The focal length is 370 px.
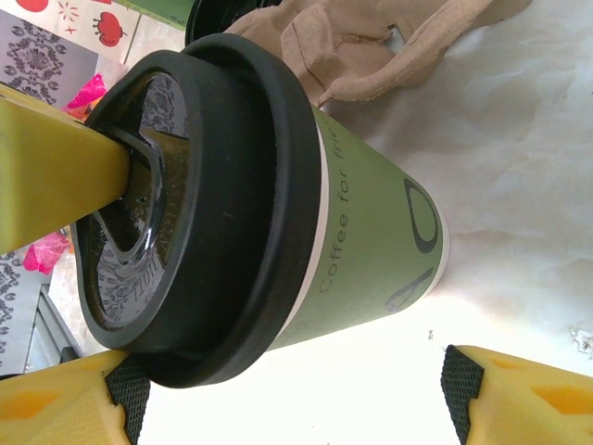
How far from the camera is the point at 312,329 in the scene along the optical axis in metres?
0.092

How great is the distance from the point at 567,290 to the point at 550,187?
0.036m

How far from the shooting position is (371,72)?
0.167 meters

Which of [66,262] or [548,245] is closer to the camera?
[548,245]

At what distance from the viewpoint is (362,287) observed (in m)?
0.096

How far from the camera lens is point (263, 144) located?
0.237ft

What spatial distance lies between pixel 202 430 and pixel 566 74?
28.5 centimetres

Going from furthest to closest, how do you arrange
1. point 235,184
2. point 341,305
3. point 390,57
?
point 390,57, point 341,305, point 235,184

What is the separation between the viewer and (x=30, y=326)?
0.631 m

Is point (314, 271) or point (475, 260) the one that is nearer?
point (314, 271)

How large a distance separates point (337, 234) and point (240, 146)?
0.091ft

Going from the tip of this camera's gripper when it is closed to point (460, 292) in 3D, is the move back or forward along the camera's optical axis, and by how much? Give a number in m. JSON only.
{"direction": "forward", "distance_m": 0.053}

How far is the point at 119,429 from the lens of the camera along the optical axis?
80 millimetres

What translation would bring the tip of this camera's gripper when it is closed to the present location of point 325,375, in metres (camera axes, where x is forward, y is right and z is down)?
(0.094, 0.014, 0.042)

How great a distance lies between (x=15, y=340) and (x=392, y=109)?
734 mm

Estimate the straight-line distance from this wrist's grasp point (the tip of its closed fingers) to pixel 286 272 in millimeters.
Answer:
38

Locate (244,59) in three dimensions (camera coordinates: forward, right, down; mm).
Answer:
(81, -12, -37)

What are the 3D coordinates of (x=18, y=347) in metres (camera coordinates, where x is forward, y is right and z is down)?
(0.624, -0.483, 0.209)

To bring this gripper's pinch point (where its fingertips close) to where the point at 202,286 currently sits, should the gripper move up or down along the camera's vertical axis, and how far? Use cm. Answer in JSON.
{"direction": "up", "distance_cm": 2.5}

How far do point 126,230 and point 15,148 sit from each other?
0.100ft

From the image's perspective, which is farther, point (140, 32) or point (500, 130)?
point (140, 32)

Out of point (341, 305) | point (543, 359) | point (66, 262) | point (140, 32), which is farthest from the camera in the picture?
point (66, 262)

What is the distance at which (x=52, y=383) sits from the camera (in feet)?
0.235

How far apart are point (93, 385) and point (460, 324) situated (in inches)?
5.09

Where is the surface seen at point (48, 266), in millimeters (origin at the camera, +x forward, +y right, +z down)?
(433, -298, 48)

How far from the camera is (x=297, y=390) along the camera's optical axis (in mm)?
199

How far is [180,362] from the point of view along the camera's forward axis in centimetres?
7.9
